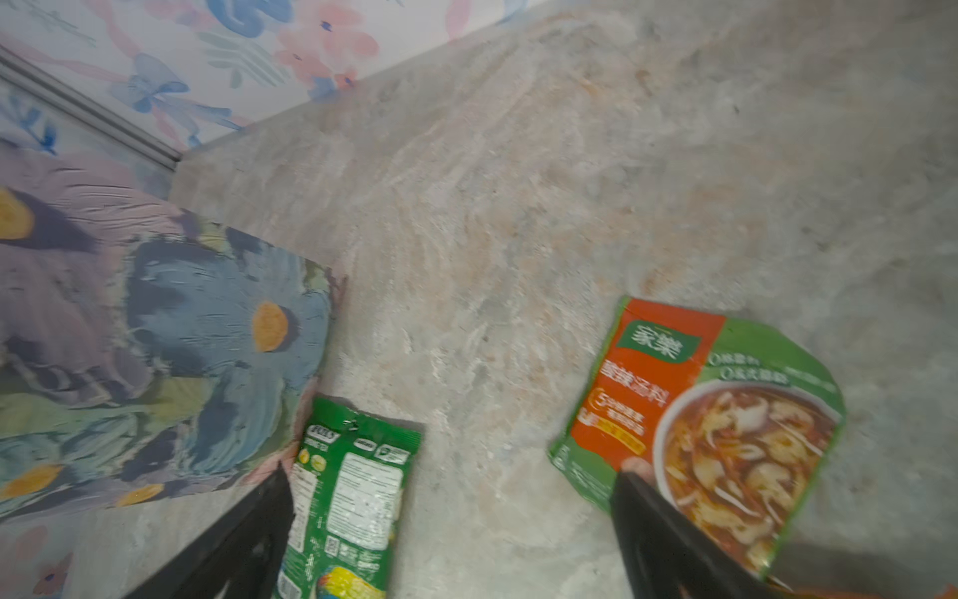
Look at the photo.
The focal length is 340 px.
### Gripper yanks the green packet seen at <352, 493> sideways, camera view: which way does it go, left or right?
Right.

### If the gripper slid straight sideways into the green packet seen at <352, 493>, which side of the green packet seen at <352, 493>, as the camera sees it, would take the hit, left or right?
Right.

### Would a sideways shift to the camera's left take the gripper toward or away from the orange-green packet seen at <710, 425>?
Away from.

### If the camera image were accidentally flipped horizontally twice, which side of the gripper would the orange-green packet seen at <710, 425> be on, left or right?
Right.

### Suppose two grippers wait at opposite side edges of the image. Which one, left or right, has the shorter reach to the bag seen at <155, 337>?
Left.

